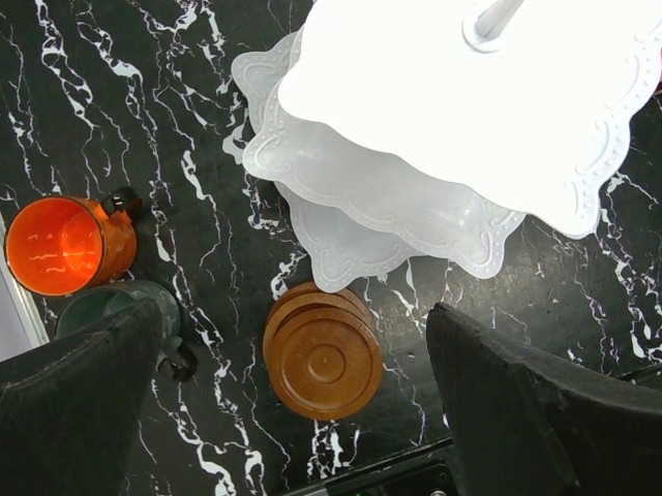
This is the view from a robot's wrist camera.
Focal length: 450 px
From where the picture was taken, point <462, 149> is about 20 cm away.
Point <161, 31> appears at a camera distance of 44 cm.
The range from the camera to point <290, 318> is 43 cm.
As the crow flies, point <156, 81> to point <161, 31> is 5 cm.
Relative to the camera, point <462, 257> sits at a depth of 32 cm.
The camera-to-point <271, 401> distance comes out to 46 cm.
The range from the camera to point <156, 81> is 44 cm.
